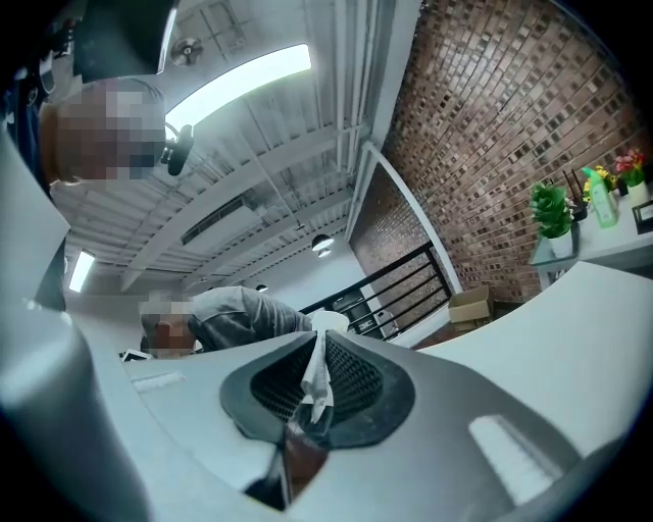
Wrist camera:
**Question:** Please verify whether the lens is less than 1.1 metres from the surface at 232,332. (yes/no)
**Answer:** yes

**Question:** How far is it from the surface at 232,332 over to the surface at 412,280?
**Answer:** around 2.79 metres

**Question:** Give the depth of the surface at 307,191 relative to the camera.
**Answer:** around 2.70 metres

**Question:** I want to know how far the surface at 443,197 is from the camera.
**Answer:** around 1.22 metres

**Question:** How far from the camera would you say the surface at 289,185 is?
**Answer:** around 2.32 metres

**Question:** is the surface at 380,212 further away than 1.1 metres from cam
(yes/no)
**Answer:** yes

